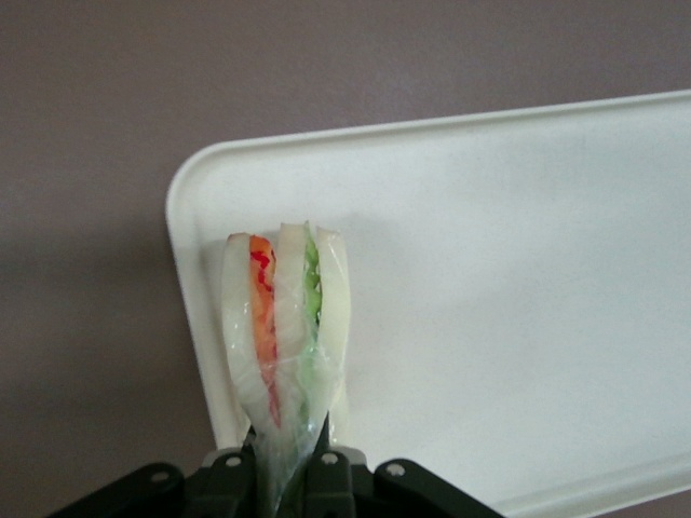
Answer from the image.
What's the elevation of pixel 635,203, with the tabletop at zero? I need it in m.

0.000

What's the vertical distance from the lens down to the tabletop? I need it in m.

0.227

